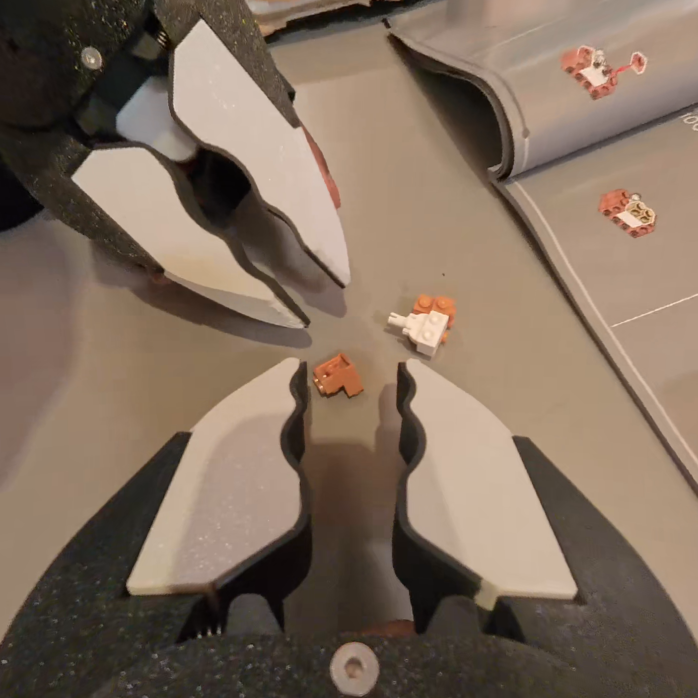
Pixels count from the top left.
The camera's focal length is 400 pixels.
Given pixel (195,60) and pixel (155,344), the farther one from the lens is pixel (155,344).
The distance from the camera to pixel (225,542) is 6.6 cm.
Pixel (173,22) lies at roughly 13.8 cm from the camera.
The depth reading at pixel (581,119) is 19.0 cm.
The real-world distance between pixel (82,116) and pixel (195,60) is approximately 4.1 cm.
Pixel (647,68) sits 18.8 cm from the camera.
